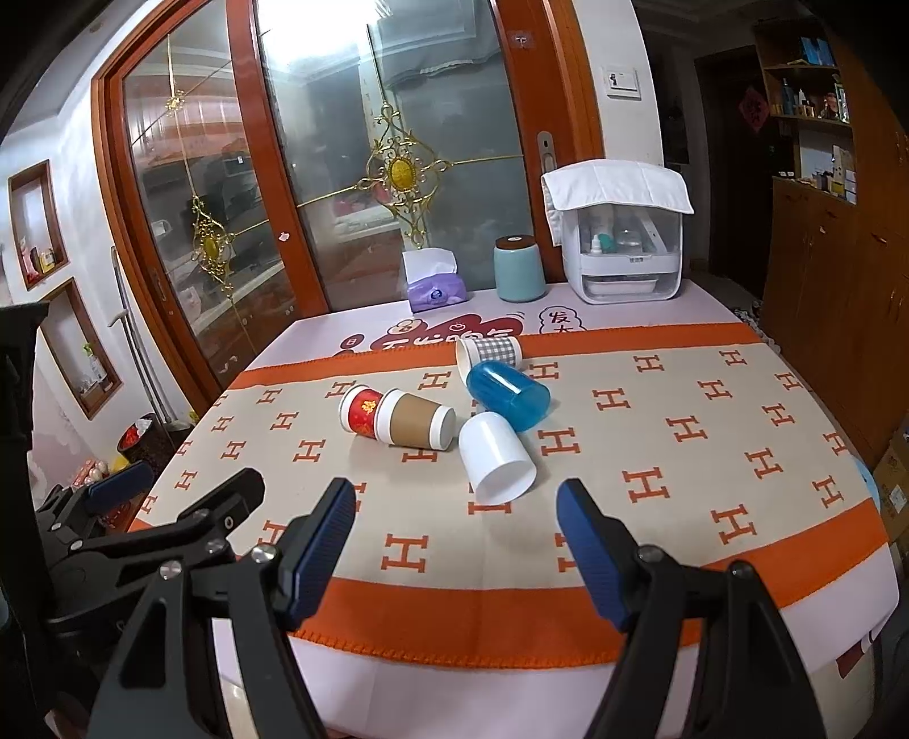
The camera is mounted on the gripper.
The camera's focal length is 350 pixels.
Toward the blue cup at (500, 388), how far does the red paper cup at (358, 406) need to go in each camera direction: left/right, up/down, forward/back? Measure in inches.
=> right by 7.1; up by 0.9; back by 0.6
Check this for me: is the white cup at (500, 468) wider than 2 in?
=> Yes
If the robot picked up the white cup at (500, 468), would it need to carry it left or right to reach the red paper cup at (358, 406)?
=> left
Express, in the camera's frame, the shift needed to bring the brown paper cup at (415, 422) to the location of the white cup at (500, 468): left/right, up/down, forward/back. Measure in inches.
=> right by 3.5; down by 1.4; back by 3.5
